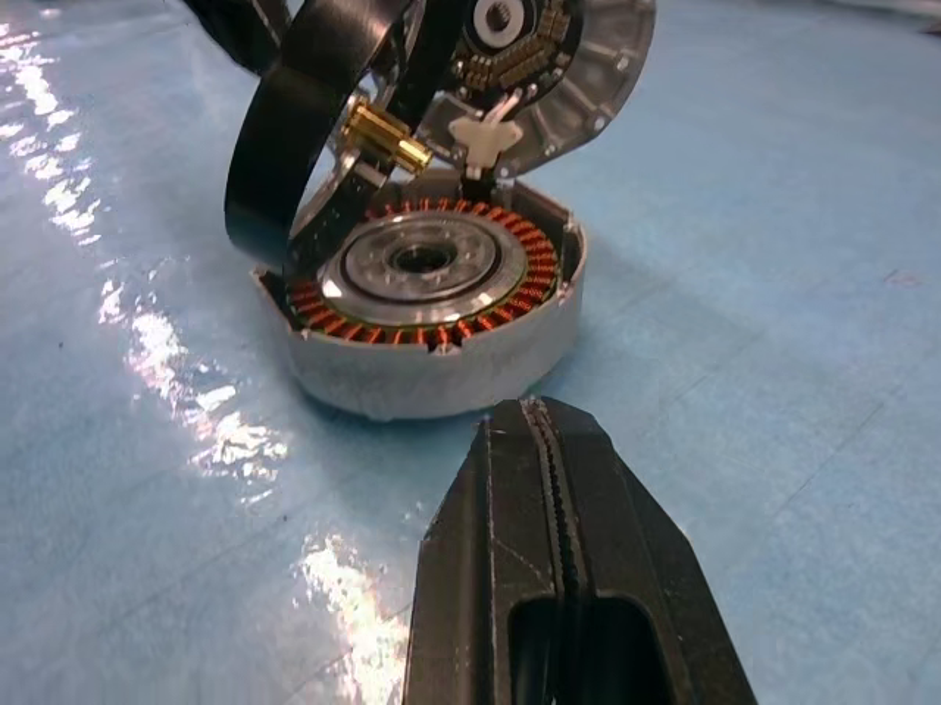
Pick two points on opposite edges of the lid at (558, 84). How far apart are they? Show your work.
Real size: about 5.7 cm
Edges: (458, 43), (619, 109)
Size in pixels = sqrt((619 - 458)^2 + (109 - 43)^2) = 174 px
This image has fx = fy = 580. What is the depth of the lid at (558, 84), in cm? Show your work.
Depth = focal length * real size / size in pixels = 580 * 5.7 / 174 = 19.0 cm
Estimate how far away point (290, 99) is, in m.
0.115
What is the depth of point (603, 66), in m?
0.172
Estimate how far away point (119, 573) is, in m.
0.141
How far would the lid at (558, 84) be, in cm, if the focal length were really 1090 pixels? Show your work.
Depth = focal length * real size / size in pixels = 1090 * 5.7 / 174 = 35.7 cm
